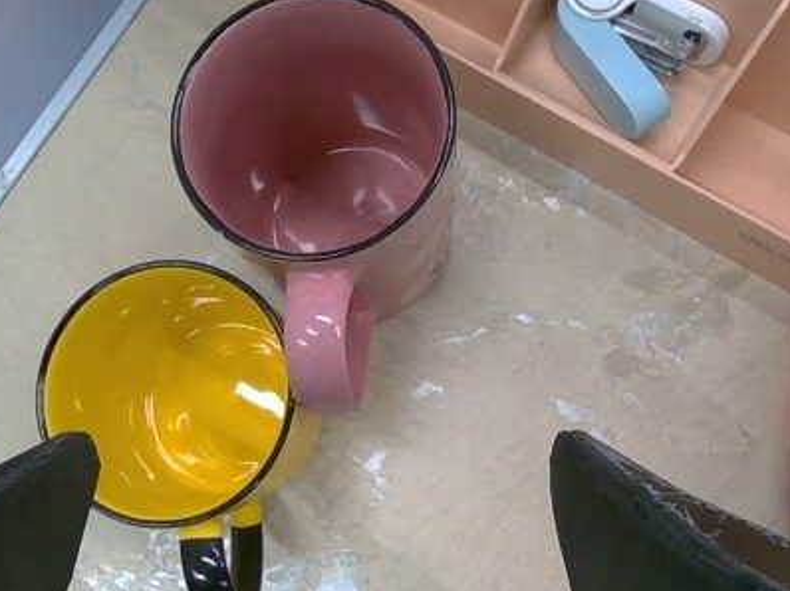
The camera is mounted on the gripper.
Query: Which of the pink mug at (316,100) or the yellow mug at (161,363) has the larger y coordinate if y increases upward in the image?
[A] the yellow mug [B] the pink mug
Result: B
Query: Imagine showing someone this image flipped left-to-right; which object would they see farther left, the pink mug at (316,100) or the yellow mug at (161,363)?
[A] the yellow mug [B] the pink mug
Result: B
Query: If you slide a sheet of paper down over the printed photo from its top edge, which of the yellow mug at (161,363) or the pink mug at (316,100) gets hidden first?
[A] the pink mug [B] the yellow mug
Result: A
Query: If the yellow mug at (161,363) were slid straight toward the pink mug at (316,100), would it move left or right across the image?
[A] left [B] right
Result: B
